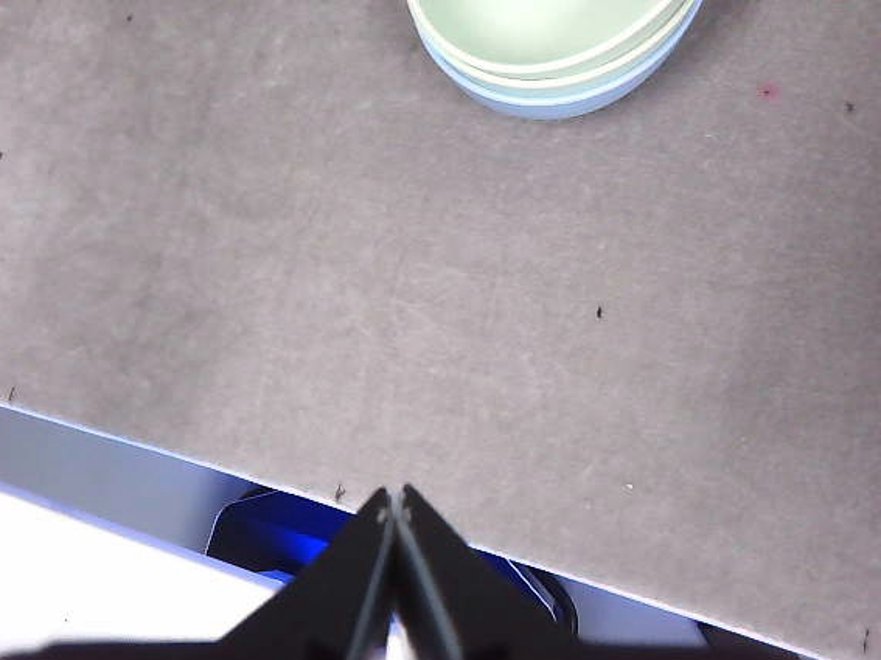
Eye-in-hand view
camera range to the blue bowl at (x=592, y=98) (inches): 12.6
